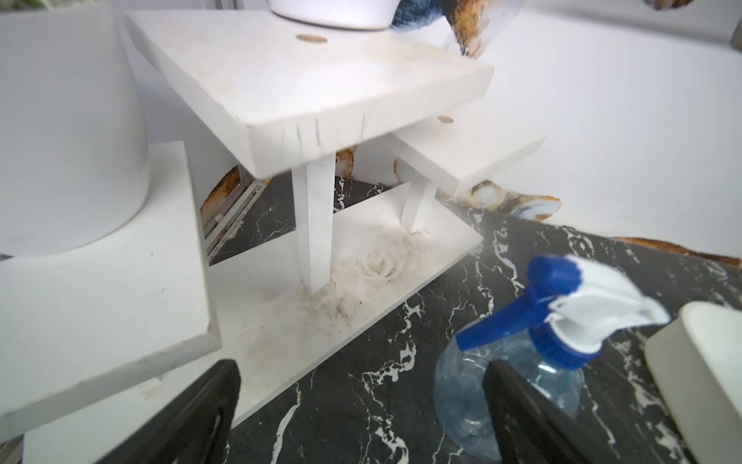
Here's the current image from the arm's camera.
Input: With depth held fixed, what translation aligns the gripper with the spray bottle? I need it in inches. Answer in JSON. Positive means right and down.
Output: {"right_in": 3.7, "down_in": -0.4}
Input: What advance is still needed to bring the fingertips level with the spray bottle? I need it in inches. Answer in JSON.
Output: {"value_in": 0.9}
